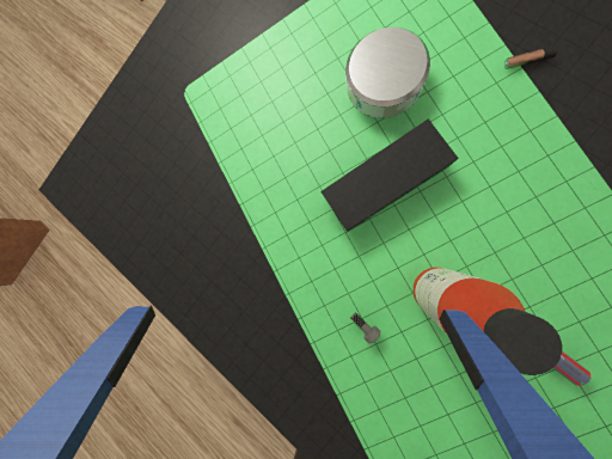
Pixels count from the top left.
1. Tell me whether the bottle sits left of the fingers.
No.
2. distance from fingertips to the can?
~27.4 centimeters.
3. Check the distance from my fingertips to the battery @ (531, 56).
~35.6 centimeters.
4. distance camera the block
~27.4 centimeters.
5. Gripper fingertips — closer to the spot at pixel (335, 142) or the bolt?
The bolt.
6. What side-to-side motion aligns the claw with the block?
8.8 centimeters right.
